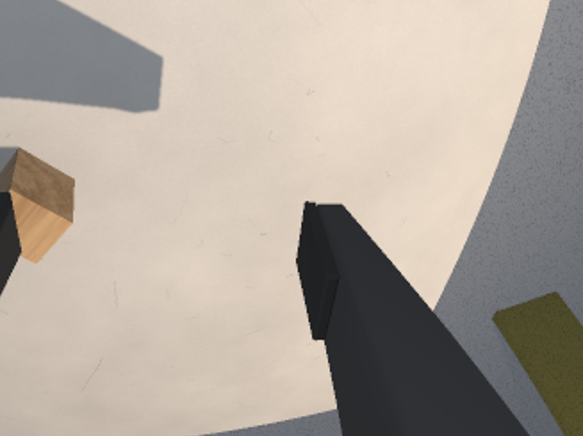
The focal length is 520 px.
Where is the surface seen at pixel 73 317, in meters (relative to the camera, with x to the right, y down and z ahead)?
(-0.087, 0.043, 0.197)

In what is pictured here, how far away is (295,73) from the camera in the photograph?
0.153 meters

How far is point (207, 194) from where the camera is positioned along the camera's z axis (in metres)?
0.174

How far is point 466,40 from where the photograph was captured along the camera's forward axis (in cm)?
16.5

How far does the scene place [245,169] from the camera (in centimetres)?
17.2

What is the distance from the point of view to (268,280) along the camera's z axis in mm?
215

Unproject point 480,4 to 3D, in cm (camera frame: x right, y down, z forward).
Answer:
(6.6, -7.0, 15.7)

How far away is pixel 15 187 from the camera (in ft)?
0.415

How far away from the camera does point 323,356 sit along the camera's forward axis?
0.898 feet

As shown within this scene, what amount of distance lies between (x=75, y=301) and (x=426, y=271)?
162 millimetres

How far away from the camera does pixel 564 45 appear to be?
3.394 feet

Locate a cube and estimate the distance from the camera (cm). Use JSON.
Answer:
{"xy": [36, 201], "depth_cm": 13.1}
